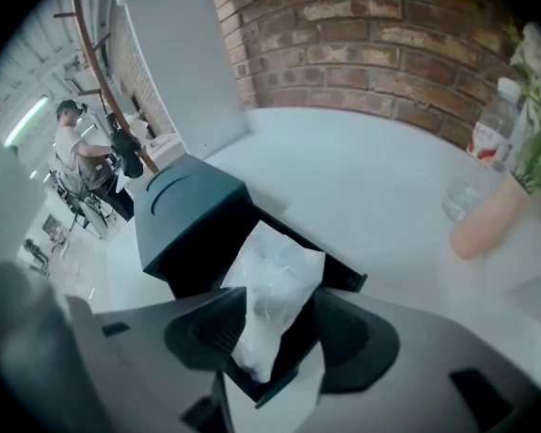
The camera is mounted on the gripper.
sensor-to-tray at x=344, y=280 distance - 115mm
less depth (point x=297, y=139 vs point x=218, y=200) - Point x=218, y=200
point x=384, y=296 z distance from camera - 121mm
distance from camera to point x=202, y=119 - 347mm
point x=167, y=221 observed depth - 155mm
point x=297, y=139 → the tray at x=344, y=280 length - 363mm
